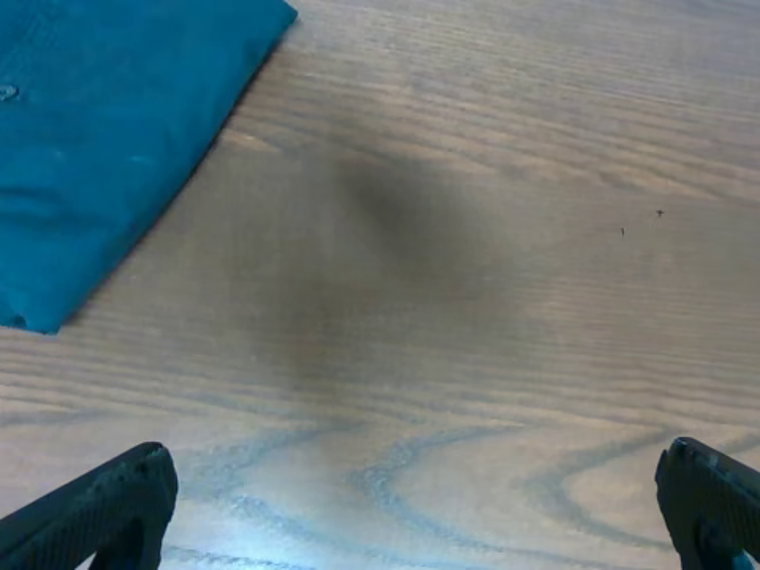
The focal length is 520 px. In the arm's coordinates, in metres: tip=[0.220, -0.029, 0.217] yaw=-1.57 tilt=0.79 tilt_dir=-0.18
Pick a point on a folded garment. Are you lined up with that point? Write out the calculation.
Folded garment: pixel (83, 135)
Where the gripper would land if lowered straight down: (349, 458)
Offset right in the picture ≈ -0.167 m
Offset up in the picture ≈ 0.178 m
Picture right, in the arm's axes = (cos(yaw), sin(yaw)) = (cos(-1.57), sin(-1.57)) = (0.001, -1.000)
Picture up, in the arm's axes = (-sin(yaw), cos(yaw)) = (1.000, 0.001)
Move = offset right * picture right + offset up * picture up = -0.167 * (0.001, -1.000) + 0.178 * (1.000, 0.001) = (0.178, 0.167) m
Goal = tip + move = (0.220, -0.029) + (0.178, 0.167) = (0.398, 0.138) m
Length of the move = sqrt(0.178^2 + 0.167^2) = 0.244 m
Lined up (within 0.02 m)? 0.244 >= 0.02, so no
